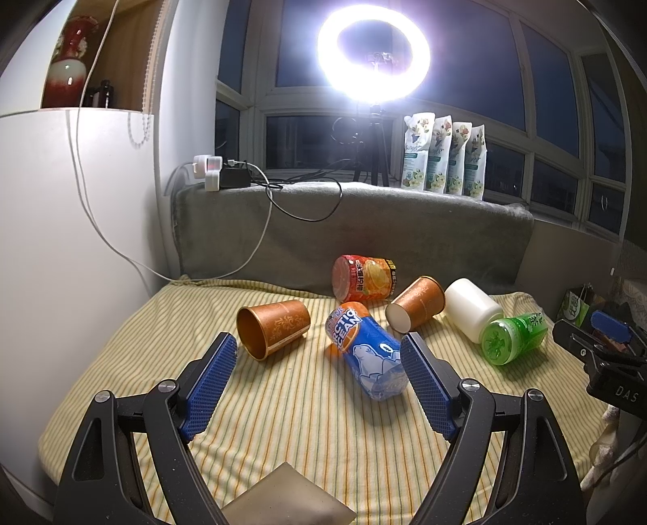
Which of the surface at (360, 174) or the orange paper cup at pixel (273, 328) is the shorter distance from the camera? The orange paper cup at pixel (273, 328), I think.
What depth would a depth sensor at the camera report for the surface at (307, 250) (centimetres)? Roughly 48.3 cm from the viewpoint.
